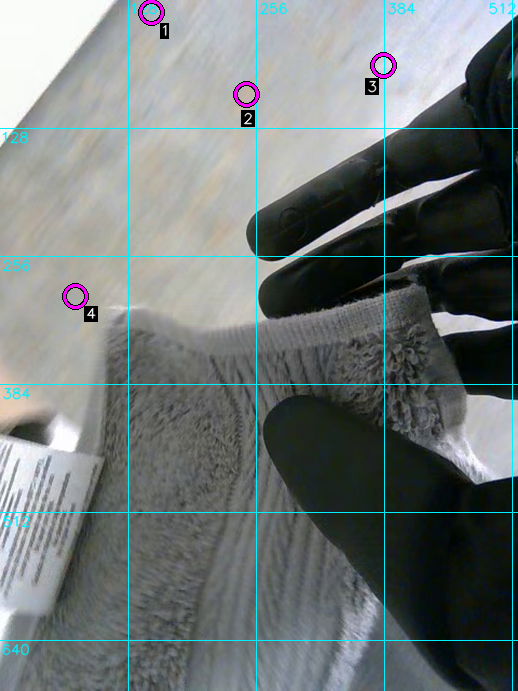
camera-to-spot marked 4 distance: 66.1 centimeters
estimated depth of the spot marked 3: 66.1 centimeters
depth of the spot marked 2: 64.4 centimeters
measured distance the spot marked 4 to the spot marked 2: 40.9 centimeters
